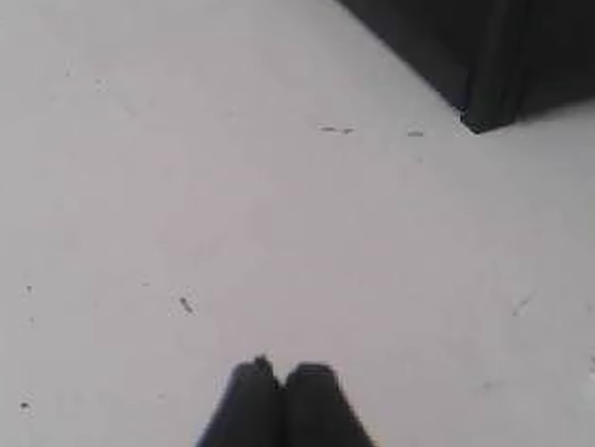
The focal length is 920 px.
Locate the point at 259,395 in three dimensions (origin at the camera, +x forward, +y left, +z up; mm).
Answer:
(106, 4, -20)

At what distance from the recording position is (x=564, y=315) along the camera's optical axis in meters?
0.33

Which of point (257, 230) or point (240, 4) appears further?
point (240, 4)

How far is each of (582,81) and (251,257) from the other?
0.641ft

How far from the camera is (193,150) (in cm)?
38.7

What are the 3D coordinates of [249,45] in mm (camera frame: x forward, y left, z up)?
(461, 24, 90)

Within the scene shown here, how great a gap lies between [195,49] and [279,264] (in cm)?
16.0

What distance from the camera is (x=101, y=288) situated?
12.49 inches

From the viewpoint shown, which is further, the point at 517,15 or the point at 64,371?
the point at 517,15

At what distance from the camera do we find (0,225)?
13.28 inches

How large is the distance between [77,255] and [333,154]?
4.80 inches

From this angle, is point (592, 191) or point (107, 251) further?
point (592, 191)

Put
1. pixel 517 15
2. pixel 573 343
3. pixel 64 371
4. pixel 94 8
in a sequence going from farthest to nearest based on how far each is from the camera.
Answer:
pixel 94 8 → pixel 517 15 → pixel 573 343 → pixel 64 371

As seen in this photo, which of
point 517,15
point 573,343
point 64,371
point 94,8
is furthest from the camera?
point 94,8

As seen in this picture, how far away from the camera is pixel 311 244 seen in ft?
1.14

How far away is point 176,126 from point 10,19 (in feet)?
0.41

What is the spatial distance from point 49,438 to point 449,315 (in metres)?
0.14

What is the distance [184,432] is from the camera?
0.28 meters

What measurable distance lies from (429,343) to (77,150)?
0.544 ft

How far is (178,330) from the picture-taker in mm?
306

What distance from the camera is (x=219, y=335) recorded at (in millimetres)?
306

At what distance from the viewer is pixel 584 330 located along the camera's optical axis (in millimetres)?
327

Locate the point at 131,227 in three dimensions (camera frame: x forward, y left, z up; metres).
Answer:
(0.344, 0.062, -0.001)
